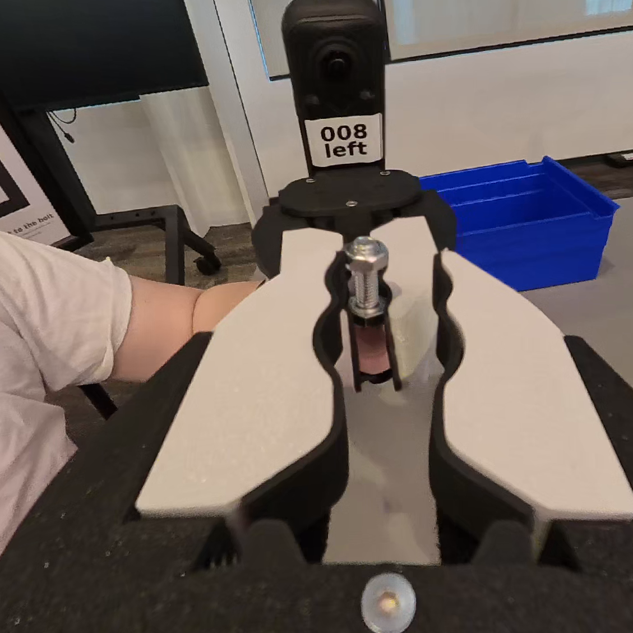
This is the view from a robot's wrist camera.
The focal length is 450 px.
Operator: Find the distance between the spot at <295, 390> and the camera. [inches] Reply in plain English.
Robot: It's 3.2 in away.
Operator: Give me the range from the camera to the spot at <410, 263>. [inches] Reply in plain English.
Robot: Somewhere near 6.8 in.
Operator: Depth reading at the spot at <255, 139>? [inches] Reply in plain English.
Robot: It's about 111.8 in away.
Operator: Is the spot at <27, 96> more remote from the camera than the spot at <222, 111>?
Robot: nope
